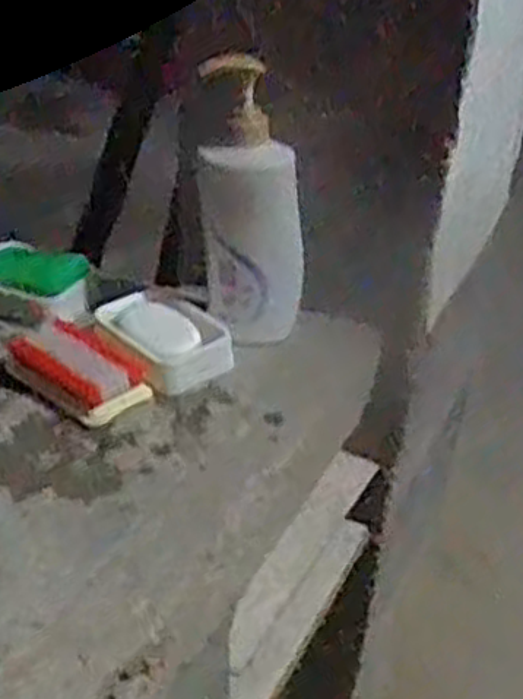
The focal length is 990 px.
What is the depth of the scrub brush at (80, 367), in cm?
84.4
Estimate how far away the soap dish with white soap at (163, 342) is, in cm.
87.7
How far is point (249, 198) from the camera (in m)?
0.823
